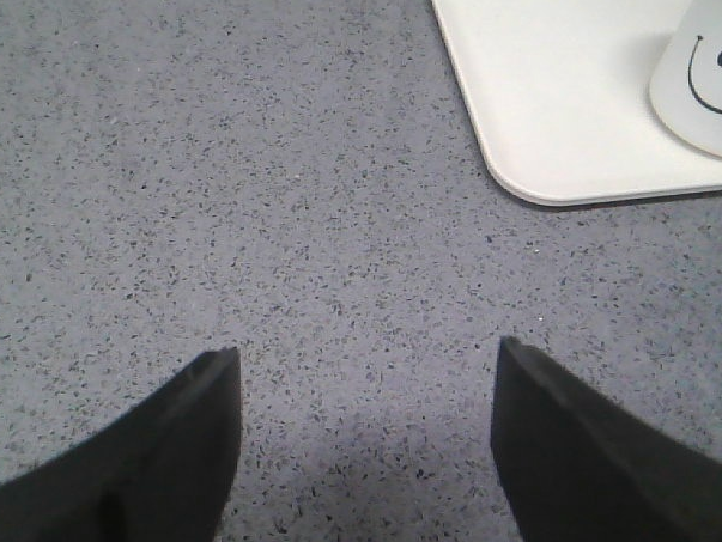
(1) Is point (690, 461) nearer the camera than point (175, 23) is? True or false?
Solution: true
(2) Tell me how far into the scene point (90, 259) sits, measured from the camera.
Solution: approximately 28.2 centimeters
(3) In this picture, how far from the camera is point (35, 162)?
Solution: approximately 31.1 centimeters
